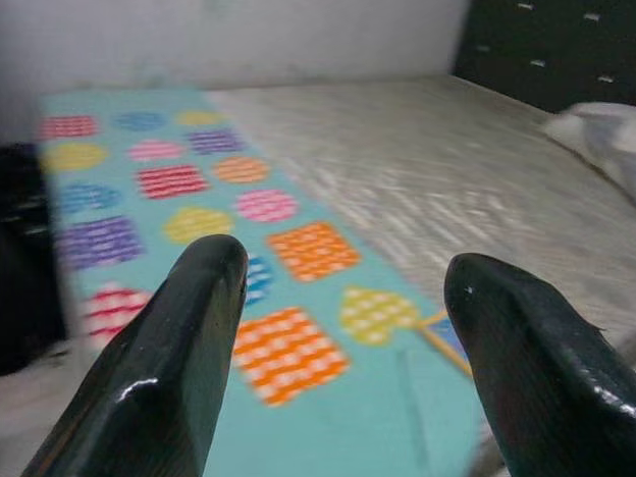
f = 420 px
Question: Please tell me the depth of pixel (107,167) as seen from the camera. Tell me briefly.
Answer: 856 mm or so.

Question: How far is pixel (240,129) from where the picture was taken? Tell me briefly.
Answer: 1094 mm.

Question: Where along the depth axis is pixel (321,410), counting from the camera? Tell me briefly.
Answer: Roughly 465 mm.

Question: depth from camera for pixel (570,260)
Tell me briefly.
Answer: Around 771 mm.

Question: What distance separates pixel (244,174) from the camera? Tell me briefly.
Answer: Looks like 893 mm.

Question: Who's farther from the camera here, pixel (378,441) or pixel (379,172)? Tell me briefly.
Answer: Pixel (379,172), by depth.

